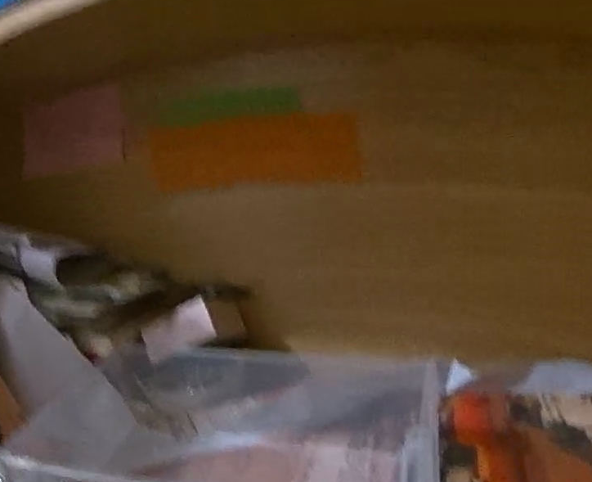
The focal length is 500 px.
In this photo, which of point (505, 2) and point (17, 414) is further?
point (17, 414)

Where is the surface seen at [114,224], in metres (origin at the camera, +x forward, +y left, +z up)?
(0.514, 0.192, 0.024)

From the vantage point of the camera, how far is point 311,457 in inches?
13.89

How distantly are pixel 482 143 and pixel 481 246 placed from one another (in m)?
0.088

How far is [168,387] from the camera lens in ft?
1.339

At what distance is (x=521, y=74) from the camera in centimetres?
37.0

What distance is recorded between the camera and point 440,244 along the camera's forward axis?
41.9 cm

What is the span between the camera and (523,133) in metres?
0.380

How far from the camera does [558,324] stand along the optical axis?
0.396 m

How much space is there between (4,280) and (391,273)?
346mm

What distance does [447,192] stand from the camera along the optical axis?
41.0 centimetres

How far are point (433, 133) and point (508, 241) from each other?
0.108 meters

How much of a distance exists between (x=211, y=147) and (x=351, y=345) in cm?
22.7

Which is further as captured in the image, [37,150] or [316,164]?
[37,150]

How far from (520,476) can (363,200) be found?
0.258 m

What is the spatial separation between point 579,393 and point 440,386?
0.134 meters

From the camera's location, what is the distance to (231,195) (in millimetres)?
470

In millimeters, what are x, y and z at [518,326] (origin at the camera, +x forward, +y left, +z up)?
(409, -195, -69)

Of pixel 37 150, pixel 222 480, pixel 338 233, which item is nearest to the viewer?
pixel 222 480

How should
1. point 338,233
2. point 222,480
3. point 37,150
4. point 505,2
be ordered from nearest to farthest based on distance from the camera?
point 505,2 → point 222,480 → point 338,233 → point 37,150

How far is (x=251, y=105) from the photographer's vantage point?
1.466ft

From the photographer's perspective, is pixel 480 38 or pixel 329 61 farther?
pixel 329 61

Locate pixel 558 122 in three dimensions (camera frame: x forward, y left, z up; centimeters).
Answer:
(36.8, -20.8, 10.8)
